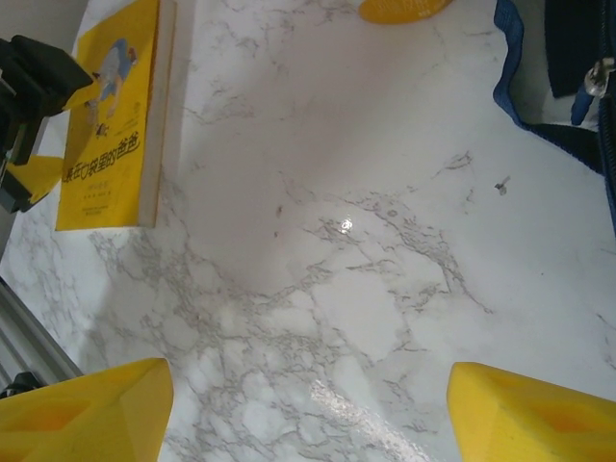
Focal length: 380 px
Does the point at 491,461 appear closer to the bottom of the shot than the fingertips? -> yes
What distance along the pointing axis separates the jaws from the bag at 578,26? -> around 13cm
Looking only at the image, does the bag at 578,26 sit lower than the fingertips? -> no
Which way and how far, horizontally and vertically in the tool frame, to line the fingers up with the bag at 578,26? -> right 12cm; up 9cm
